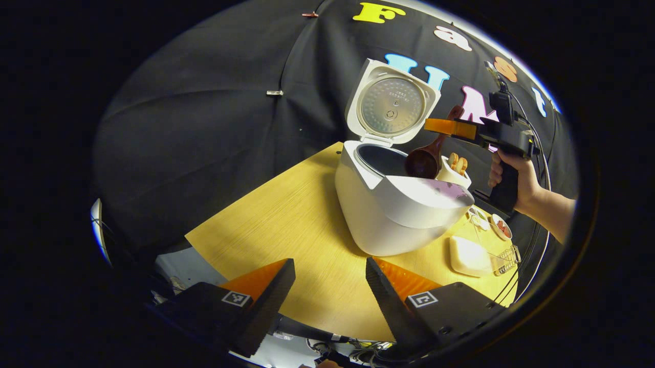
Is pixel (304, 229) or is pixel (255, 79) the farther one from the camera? pixel (255, 79)
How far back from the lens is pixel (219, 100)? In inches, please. 18.4
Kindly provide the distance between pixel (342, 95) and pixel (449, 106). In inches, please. 21.0
